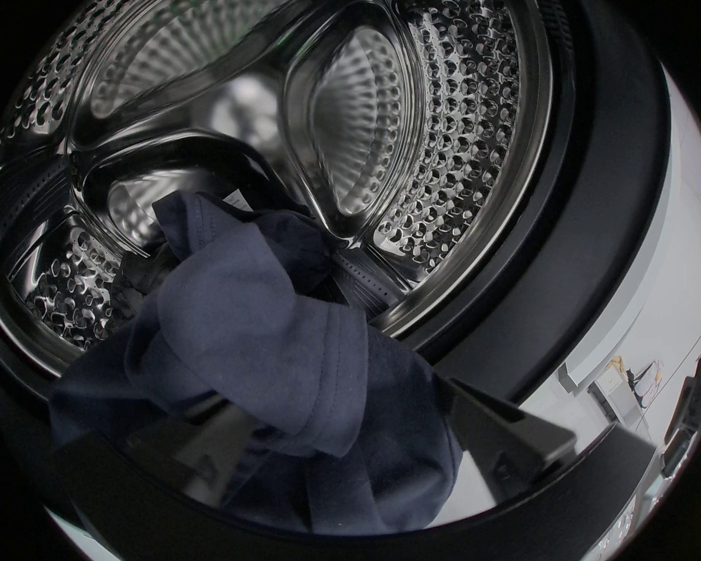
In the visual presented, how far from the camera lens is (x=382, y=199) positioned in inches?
12.02

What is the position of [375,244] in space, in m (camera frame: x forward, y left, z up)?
(0.302, -0.042, 0.057)

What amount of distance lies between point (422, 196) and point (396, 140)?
11.0 centimetres

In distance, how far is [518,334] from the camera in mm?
80

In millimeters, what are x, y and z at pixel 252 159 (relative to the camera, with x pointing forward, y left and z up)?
(174, 107, 133)

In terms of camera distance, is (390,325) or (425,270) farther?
(425,270)

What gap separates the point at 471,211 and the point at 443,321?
6.39 inches

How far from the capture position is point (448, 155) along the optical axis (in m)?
0.21

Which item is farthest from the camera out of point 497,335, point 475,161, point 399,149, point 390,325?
point 399,149

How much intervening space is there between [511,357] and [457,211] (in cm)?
18.8

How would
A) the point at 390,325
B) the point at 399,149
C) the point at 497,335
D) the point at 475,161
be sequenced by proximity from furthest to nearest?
the point at 399,149 > the point at 475,161 > the point at 390,325 > the point at 497,335

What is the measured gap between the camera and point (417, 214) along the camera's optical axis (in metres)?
0.26

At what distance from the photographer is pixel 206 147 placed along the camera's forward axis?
0.463 feet

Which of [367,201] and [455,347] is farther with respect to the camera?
[367,201]

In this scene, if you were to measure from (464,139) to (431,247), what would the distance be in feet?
0.48

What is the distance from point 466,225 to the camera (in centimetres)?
20.1

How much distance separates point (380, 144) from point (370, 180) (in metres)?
0.06

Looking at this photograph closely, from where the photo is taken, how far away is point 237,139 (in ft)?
0.50

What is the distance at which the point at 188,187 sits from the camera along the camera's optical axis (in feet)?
0.55

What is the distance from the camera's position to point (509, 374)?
0.246 feet

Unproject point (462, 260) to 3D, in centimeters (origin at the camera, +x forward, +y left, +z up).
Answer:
(11.7, -7.6, 1.3)

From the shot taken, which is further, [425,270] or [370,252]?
[370,252]

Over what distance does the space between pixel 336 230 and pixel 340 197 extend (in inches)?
2.06
